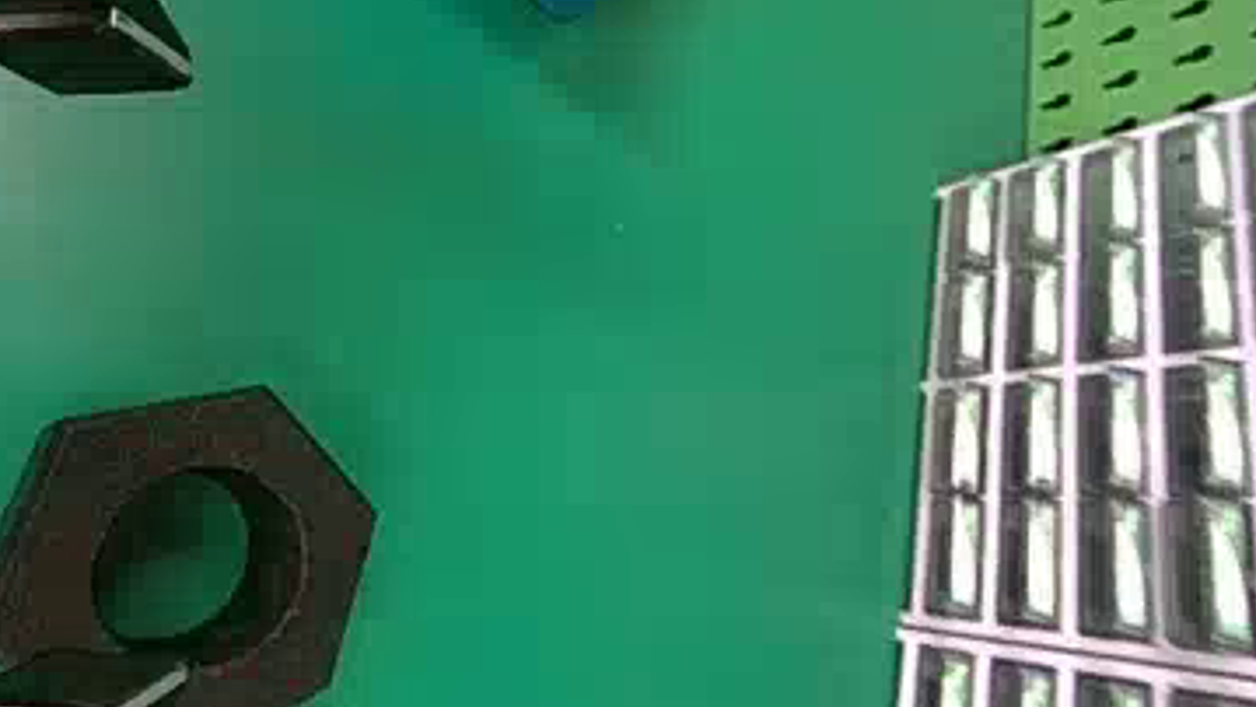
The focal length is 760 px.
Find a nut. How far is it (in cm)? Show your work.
Location: (260, 652)
Edges: (32, 460), (334, 657)
Apparent size = √((334 - 32)² + (657 - 460)²) = 361 px
Actual size ≈ 9.0 cm
Depth = focal length × actual size / apparent size = 760 × 9.0 / 361 = 18.9 cm
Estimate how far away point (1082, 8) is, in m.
0.713
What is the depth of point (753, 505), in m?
0.404
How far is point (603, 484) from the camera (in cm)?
34.1
